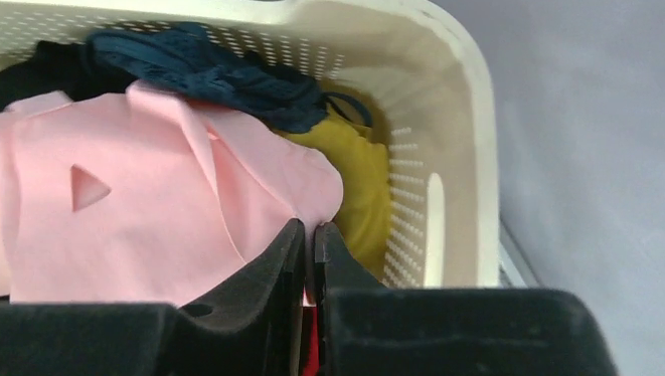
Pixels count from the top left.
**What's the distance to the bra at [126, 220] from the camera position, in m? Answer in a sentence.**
The camera sees the bra at [126, 220] at a depth of 0.179 metres.

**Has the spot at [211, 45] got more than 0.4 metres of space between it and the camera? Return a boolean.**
False

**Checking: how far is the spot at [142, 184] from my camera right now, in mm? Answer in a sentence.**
The spot at [142, 184] is at a depth of 182 millimetres.

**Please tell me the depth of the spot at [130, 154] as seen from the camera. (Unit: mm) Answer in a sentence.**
The range from the camera to the spot at [130, 154] is 182 millimetres.

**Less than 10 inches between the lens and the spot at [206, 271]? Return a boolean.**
True

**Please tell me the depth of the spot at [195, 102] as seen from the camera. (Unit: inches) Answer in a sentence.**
From where the picture was taken, the spot at [195, 102] is about 8.0 inches away.

